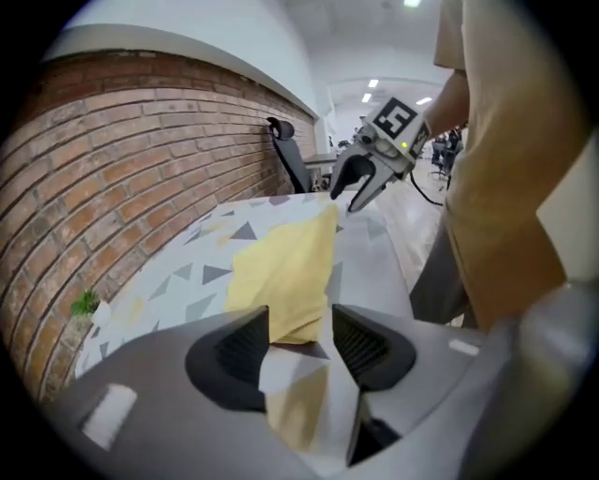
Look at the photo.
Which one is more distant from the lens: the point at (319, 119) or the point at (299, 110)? point at (319, 119)
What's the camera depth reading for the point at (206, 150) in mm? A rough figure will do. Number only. 467
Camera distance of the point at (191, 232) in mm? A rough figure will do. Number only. 397
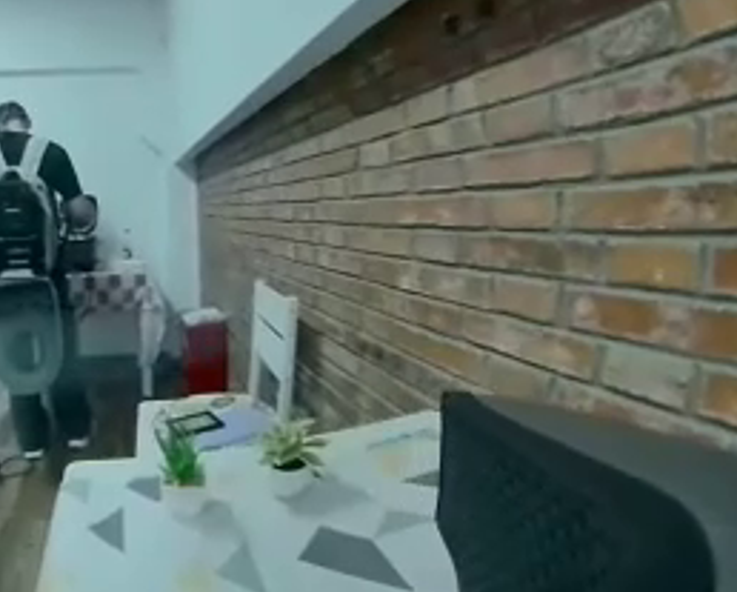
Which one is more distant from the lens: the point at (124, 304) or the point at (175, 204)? point at (175, 204)
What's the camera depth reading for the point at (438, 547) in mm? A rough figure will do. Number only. 484
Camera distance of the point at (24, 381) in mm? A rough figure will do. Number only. 1311
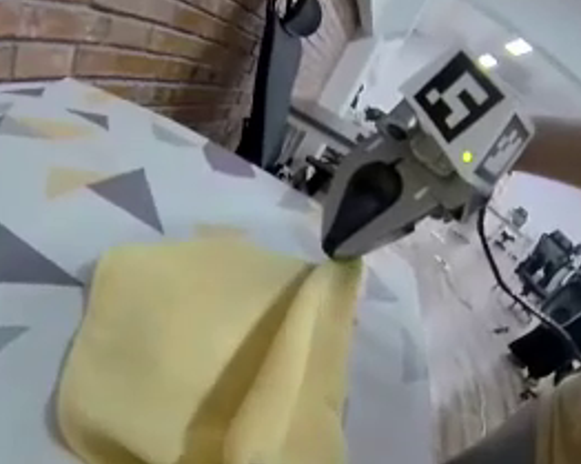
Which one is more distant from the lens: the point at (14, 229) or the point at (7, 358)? point at (14, 229)
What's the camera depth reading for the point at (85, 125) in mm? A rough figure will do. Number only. 347
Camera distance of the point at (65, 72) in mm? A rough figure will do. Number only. 450
